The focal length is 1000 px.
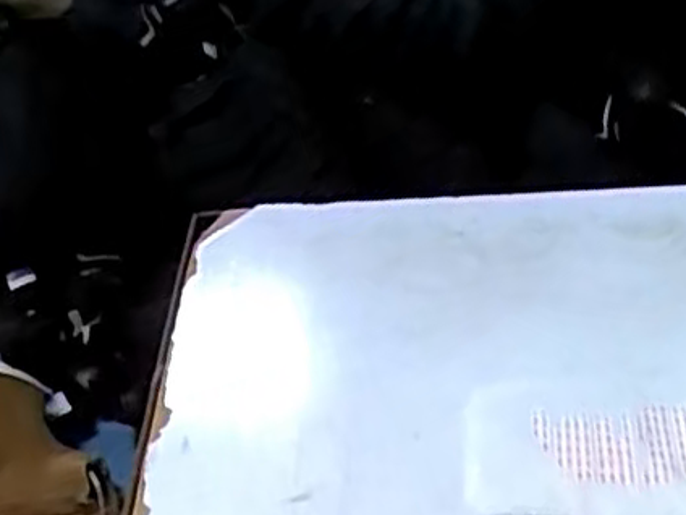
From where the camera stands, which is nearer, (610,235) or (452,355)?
(452,355)

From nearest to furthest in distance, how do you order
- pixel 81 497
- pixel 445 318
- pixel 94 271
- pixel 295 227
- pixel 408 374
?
pixel 408 374, pixel 445 318, pixel 295 227, pixel 81 497, pixel 94 271

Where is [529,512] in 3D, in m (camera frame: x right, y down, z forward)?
(0.094, 0.129, 0.499)

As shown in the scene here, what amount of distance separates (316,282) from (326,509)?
0.808 feet

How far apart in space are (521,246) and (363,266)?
0.388ft

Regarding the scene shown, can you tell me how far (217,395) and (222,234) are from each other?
21.3cm

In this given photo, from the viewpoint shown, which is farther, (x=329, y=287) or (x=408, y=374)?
(x=329, y=287)

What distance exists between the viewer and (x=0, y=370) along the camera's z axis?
1741 millimetres

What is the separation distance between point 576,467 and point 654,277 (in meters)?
0.200

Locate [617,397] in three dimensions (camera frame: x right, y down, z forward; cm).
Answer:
(15.5, 7.9, 55.6)

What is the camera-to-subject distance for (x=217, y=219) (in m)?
0.784

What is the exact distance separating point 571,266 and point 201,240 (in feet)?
0.909

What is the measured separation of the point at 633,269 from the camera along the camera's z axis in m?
0.671

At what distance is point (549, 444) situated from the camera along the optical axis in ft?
1.724

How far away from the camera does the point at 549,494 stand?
1.650 feet

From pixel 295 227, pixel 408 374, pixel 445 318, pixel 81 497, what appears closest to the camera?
pixel 408 374

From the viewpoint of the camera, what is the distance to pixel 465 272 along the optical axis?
71.8cm

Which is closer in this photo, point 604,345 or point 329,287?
point 604,345

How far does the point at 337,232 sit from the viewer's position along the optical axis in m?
0.795

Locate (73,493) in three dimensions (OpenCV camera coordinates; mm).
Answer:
(-404, 356, 1554)

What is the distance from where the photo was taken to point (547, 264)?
0.705 m

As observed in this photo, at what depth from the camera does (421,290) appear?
0.705 meters

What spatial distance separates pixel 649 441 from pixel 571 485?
53mm
